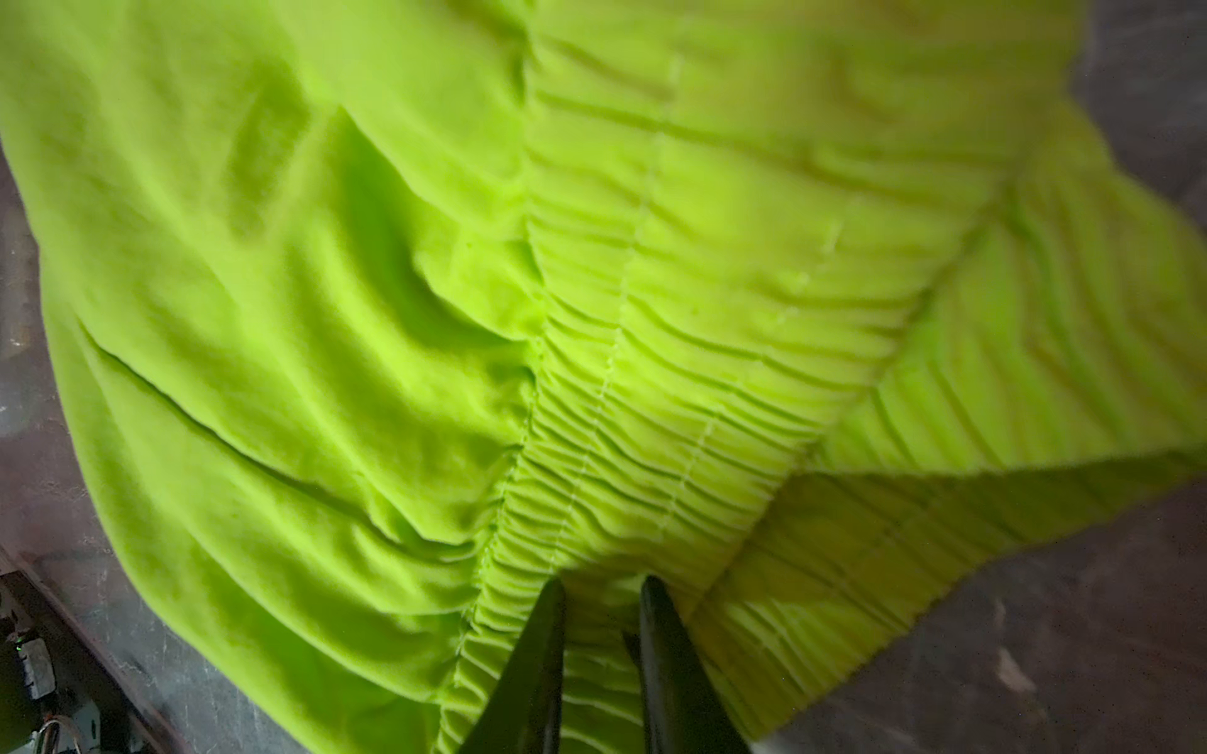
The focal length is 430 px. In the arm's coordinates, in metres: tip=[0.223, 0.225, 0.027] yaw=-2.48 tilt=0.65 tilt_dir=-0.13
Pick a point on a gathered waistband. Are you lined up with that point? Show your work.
Gathered waistband: pixel (652, 391)
Going straight down, the gripper lands at: (591, 608)
Offset right in the picture ≈ 0.018 m
Offset up in the picture ≈ 0.047 m
Picture right, in the arm's axes = (cos(yaw), sin(yaw)) = (cos(-2.48), sin(-2.48)) = (-0.789, -0.614)
Picture up, in the arm's axes = (-sin(yaw), cos(yaw)) = (0.614, -0.789)
Move = offset right × picture right + offset up × picture up = 0.018 × (-0.789, -0.614) + 0.047 × (0.614, -0.789) = (0.015, -0.048) m
New position = tip + move = (0.223, 0.225) + (0.015, -0.048) = (0.238, 0.177) m
Distance to move = √(0.015² + (-0.048)²) = 0.050 m
Lined up (within 0.02 m)? 0.050 ≥ 0.02, so no
